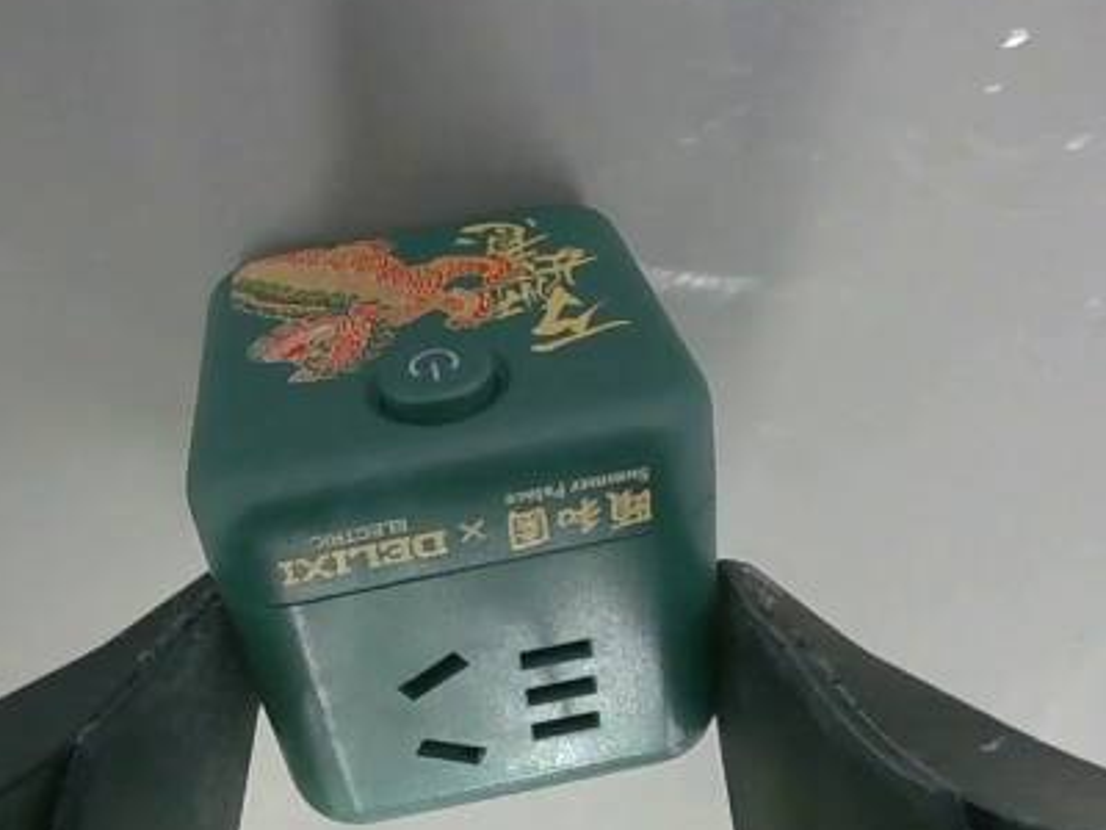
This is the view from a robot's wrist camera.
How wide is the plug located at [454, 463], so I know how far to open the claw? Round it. 5 cm
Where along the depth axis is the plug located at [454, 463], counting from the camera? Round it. 11 cm
